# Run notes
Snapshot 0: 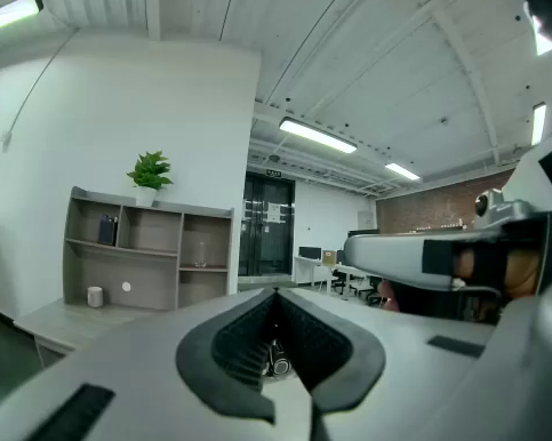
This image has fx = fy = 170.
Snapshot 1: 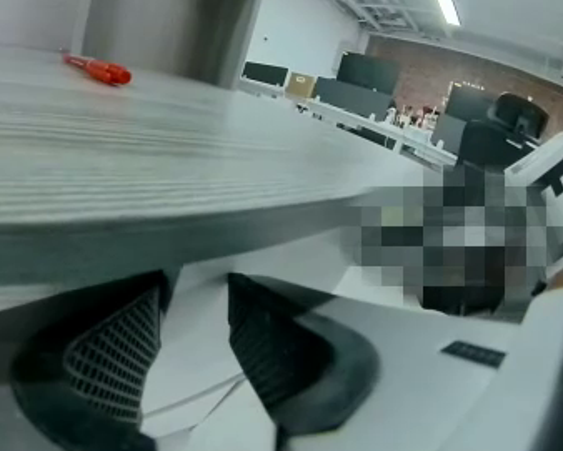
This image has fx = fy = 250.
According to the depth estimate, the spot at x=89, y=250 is 3 centimetres from the camera.
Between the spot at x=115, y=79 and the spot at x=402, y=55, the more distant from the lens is the spot at x=402, y=55.
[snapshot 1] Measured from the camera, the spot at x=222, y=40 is 36 centimetres away.
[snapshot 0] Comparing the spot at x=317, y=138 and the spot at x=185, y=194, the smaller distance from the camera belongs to the spot at x=185, y=194.
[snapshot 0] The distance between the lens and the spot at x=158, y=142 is 84 centimetres.
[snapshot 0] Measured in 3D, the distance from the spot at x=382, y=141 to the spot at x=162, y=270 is 350 centimetres.
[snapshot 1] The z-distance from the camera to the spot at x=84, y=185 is 3 centimetres.
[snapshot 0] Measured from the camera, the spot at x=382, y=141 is 259 centimetres away.
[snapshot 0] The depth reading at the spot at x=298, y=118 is 224 centimetres.
